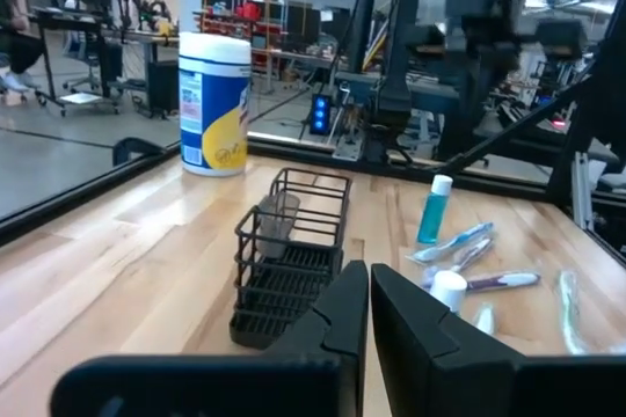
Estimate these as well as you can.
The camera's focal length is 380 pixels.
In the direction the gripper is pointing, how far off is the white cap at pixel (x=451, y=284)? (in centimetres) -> 13.7 centimetres
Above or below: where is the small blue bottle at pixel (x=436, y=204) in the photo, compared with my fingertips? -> Above
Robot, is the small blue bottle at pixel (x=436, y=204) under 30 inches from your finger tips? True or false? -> True
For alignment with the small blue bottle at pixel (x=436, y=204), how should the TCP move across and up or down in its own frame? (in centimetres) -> Right by 12.4 centimetres / down by 10.6 centimetres
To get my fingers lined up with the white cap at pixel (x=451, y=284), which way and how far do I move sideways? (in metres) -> Right by 0.072 metres
